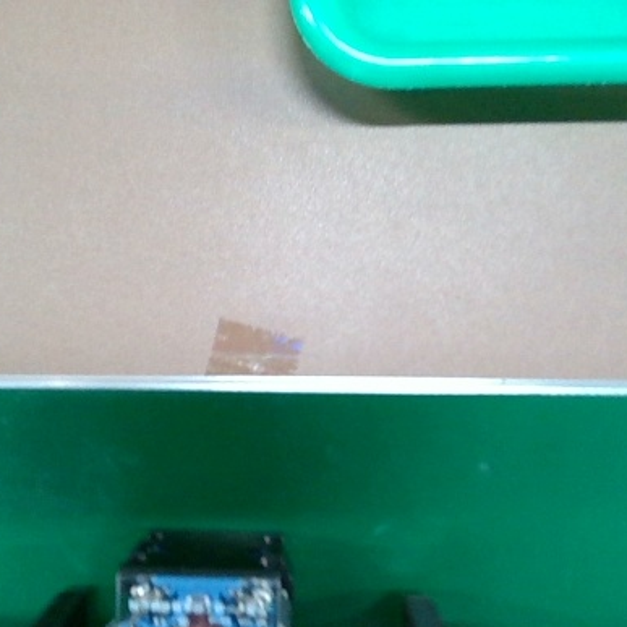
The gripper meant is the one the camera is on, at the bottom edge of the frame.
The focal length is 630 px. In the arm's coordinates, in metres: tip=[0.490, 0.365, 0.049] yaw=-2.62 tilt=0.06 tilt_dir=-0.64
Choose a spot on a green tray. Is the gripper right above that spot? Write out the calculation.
Green tray: at (389, 44)
Where the gripper would land: (249, 619)
Offset right in the image ≈ 0.042 m
Offset up in the image ≈ 0.162 m
Image right, in the arm's axes = (cos(yaw), sin(yaw)) = (cos(-2.62), sin(-2.62)) = (-0.867, -0.498)
Image up, in the arm's axes = (-sin(yaw), cos(yaw)) = (0.498, -0.867)
Move = offset right * image right + offset up * image up = 0.042 * (-0.867, -0.498) + 0.162 * (0.498, -0.867) = (0.044, -0.161) m
New position = tip + move = (0.490, 0.365) + (0.044, -0.161) = (0.534, 0.204) m
Distance to move = sqrt(0.044^2 + (-0.161)^2) = 0.167 m
Lined up (within 0.02 m)? 0.167 >= 0.02, so no
